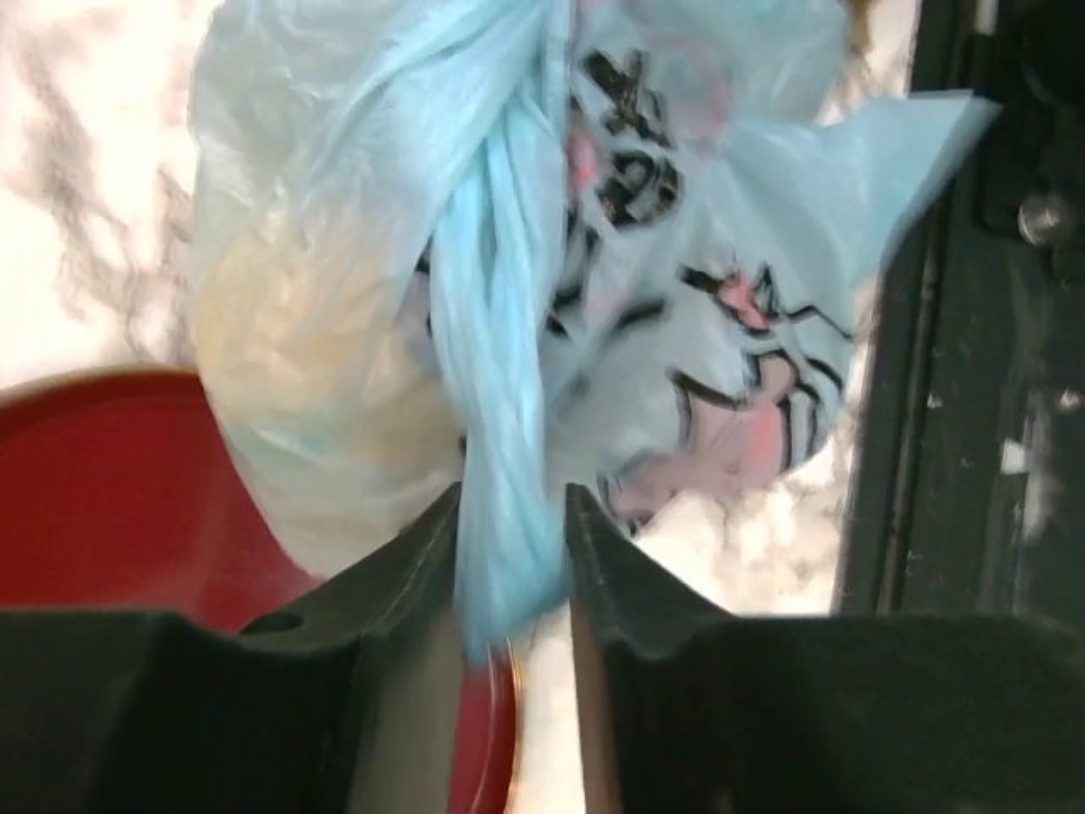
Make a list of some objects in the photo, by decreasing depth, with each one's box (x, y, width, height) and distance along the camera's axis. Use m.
- black stove: [839, 0, 246, 631]; 0.346 m
- red plate: [0, 370, 519, 444]; 0.289 m

